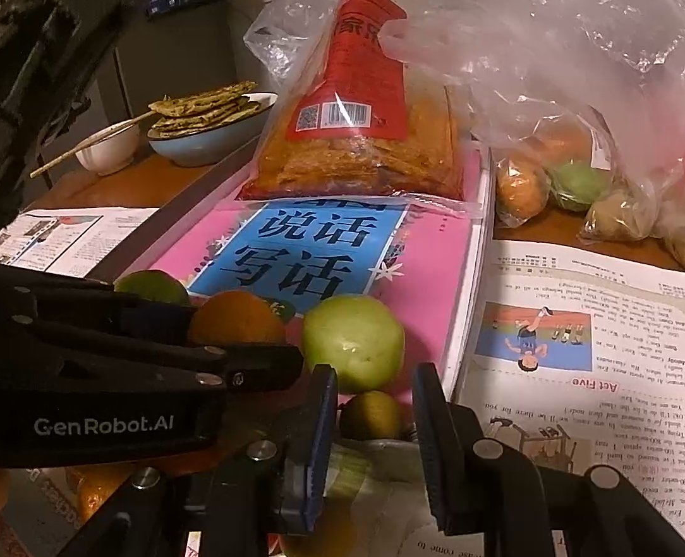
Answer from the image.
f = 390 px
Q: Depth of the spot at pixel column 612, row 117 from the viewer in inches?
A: 7.5 inches
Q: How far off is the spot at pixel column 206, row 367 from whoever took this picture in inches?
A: 4.1 inches
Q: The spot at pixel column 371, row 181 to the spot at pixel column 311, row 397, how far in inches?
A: 7.9 inches
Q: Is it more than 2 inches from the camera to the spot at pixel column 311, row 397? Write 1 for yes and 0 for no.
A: 1
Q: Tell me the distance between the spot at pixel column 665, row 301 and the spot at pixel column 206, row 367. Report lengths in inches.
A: 9.9 inches
